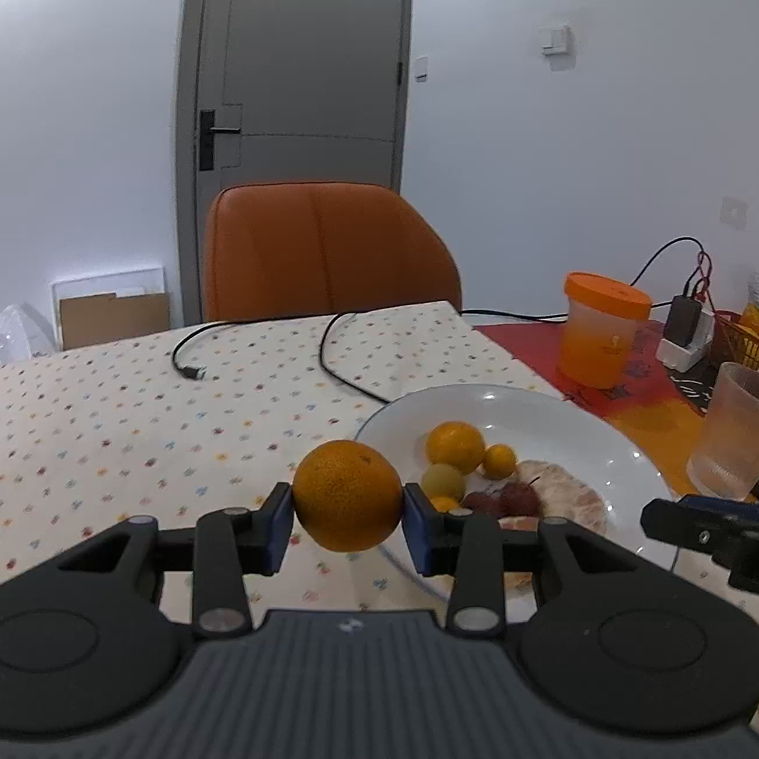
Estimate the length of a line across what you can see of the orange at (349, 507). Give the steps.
Actual span ≈ 3.8 cm
Endpoints: (340, 439), (356, 552)
Apparent span = √((356 - 340)² + (552 - 439)²) = 114 px
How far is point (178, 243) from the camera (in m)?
1.461
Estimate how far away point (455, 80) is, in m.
1.164
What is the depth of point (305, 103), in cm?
136.6
